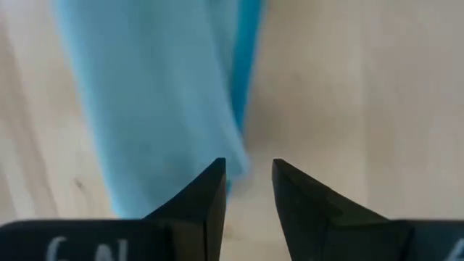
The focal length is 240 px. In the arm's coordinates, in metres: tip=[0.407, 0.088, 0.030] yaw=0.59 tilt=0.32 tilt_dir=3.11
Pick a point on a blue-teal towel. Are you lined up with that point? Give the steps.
Blue-teal towel: pixel (160, 51)
Spot straight below the gripper: (265, 151)
Error right in the picture: about -0.065 m
Error up in the picture: about 0.061 m
Picture right, in the arm's axes = (cos(yaw), sin(yaw)) = (cos(0.59), sin(0.59)) = (0.831, 0.556)
Picture up, in the arm's axes = (-sin(yaw), cos(yaw)) = (-0.556, 0.831)
Move = error right * picture right + error up * picture up = -0.065 * (0.831, 0.556) + 0.061 * (-0.556, 0.831) = (-0.088, 0.015) m
Goal = tip + move = (0.407, 0.088) + (-0.088, 0.015) = (0.319, 0.103) m
Length of the move = sqrt((-0.088)^2 + 0.015^2) = 0.089 m
Lined up (within 0.02 m)? 0.089 >= 0.02, so no
